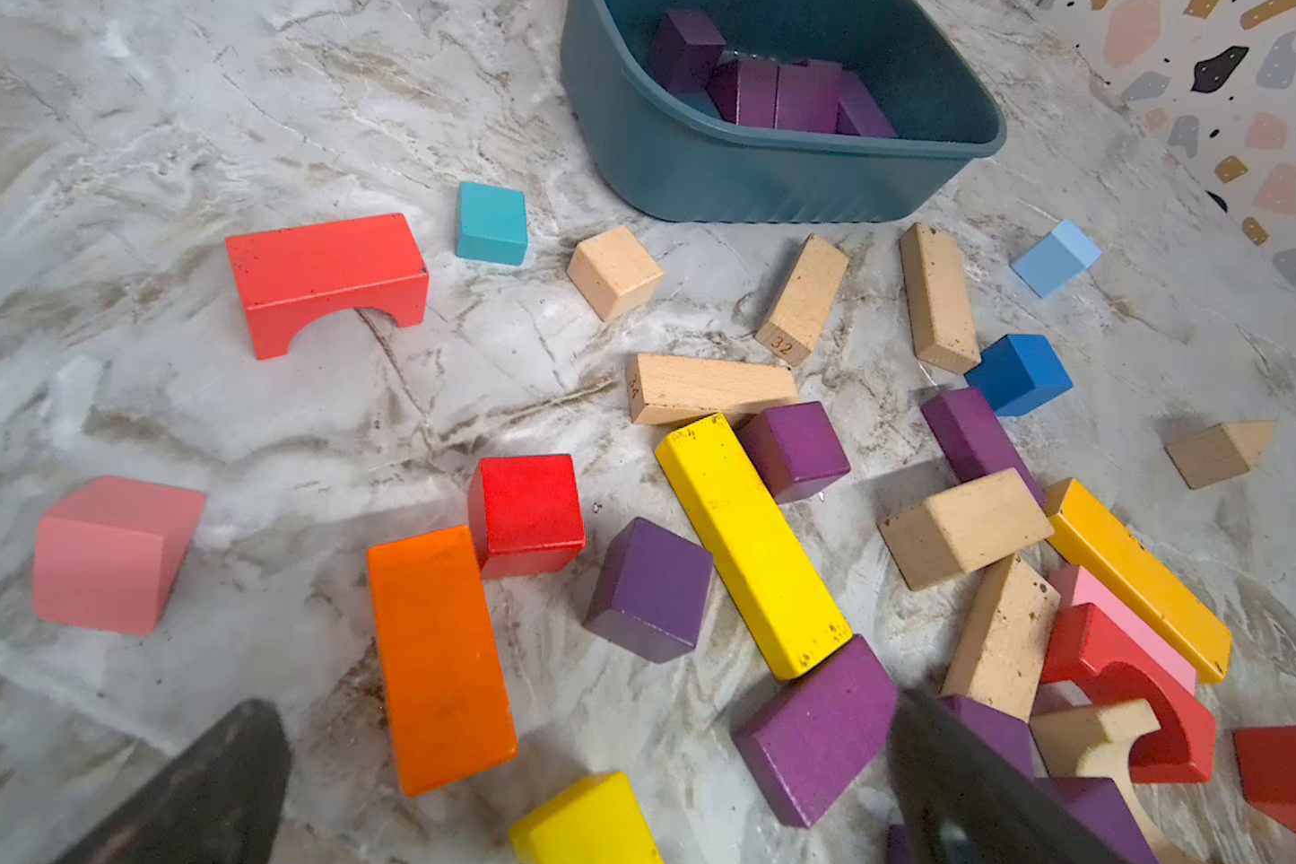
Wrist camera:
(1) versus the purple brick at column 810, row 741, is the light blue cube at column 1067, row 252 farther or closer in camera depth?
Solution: Farther
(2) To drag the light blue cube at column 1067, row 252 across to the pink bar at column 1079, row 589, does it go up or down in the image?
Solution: Down
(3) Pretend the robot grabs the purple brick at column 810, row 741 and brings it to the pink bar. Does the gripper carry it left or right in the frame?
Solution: Right
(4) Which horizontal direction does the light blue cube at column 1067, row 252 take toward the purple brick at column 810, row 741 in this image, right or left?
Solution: Left
